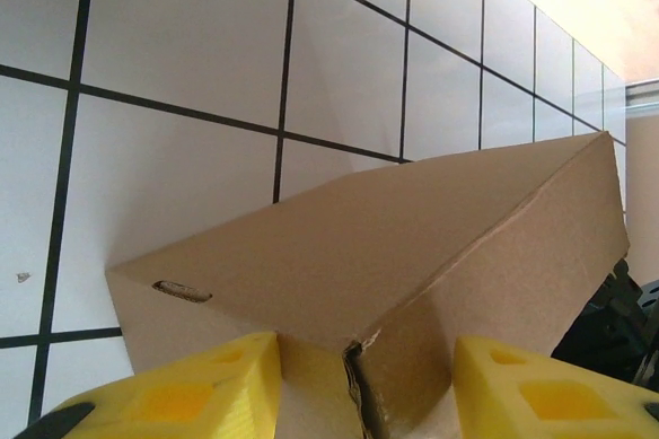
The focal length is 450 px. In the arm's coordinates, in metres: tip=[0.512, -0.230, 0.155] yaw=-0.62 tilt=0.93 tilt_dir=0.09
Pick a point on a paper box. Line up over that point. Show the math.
Paper box: at (430, 257)
Spot straight below the gripper: (365, 354)
Offset right in the picture: about 0.019 m
Offset up in the picture: about 0.020 m
Picture right, in the arm's axes = (cos(yaw), sin(yaw)) = (cos(-0.62), sin(-0.62)) = (0.814, -0.581)
Picture up, in the arm's axes = (-sin(yaw), cos(yaw)) = (0.581, 0.814)
Move = offset right * picture right + offset up * picture up = 0.019 * (0.814, -0.581) + 0.020 * (0.581, 0.814) = (0.027, 0.005) m
New position = tip + move = (0.512, -0.230) + (0.027, 0.005) = (0.539, -0.225) m
Distance to move = sqrt(0.027^2 + 0.005^2) = 0.027 m
Lined up to begin with (within 0.02 m)? 0.027 >= 0.02, so no
